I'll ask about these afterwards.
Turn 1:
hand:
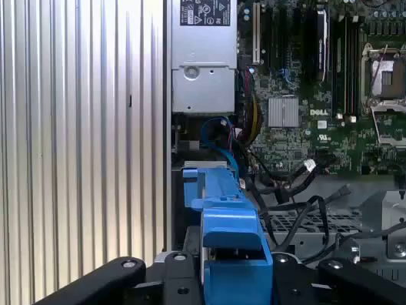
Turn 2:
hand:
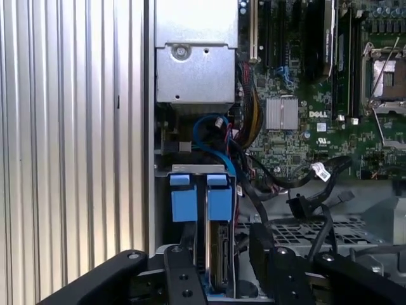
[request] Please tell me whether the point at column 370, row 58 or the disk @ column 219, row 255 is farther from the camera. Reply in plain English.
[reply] Farther: the point at column 370, row 58
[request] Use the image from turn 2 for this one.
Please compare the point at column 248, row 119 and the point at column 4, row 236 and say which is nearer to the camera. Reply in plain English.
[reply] The closer one is the point at column 248, row 119.
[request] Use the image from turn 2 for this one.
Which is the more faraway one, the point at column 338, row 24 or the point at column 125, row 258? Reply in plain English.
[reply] The point at column 338, row 24 is farther.
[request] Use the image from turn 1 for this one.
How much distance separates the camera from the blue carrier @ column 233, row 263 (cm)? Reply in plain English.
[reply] I'd estimate 10.3 cm.
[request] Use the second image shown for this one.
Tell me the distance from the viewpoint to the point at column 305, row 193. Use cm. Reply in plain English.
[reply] Approximately 36.6 cm.
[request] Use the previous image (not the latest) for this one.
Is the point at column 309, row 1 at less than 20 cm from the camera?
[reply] nope
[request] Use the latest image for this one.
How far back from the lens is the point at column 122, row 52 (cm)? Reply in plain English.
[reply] Roughly 36.1 cm.
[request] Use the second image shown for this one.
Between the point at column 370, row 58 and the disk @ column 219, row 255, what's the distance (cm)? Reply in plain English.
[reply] Just about 33.6 cm.
